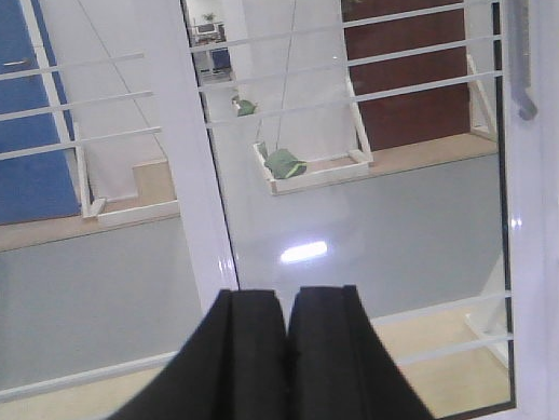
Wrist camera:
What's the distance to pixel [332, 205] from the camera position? about 102.2 cm
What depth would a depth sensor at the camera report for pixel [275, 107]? about 95.4 cm
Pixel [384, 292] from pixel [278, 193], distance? about 30.2 cm
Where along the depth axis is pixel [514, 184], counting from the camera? about 105.5 cm
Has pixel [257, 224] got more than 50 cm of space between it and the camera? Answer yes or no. yes
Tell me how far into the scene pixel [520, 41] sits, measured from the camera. about 96.1 cm
